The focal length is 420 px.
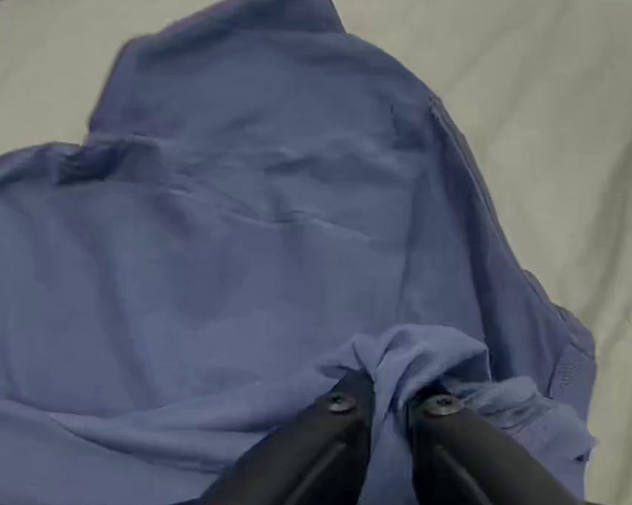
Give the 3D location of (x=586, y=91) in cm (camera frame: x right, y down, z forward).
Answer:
(16.5, -9.7, 20.5)

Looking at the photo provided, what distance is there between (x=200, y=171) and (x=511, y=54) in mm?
211

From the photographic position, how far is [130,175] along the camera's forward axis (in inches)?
9.07

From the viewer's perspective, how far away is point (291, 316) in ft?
0.57

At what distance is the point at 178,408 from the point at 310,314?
0.07 meters

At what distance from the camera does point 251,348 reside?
172 mm

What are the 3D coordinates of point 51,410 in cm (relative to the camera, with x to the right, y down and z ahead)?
(-13.1, 7.9, 17.3)

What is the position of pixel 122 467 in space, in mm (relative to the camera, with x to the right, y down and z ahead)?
(-73, 80, 134)

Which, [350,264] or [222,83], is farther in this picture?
[222,83]

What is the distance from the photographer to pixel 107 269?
20.8 cm

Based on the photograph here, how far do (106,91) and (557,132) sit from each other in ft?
0.89

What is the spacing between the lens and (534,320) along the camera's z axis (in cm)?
13.8

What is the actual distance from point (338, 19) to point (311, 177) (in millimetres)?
133

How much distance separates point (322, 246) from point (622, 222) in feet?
0.47

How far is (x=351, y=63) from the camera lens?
236 mm

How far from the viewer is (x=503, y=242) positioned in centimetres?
15.5

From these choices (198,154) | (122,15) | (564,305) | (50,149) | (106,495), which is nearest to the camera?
(106,495)

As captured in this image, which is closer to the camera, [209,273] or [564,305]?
[564,305]

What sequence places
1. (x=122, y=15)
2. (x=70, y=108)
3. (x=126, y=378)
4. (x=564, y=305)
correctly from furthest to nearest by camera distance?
(x=122, y=15) > (x=70, y=108) > (x=126, y=378) > (x=564, y=305)

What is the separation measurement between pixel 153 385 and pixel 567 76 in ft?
0.94

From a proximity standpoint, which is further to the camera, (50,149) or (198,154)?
(50,149)

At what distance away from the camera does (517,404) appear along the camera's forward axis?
0.10 m

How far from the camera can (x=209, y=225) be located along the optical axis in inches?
8.02
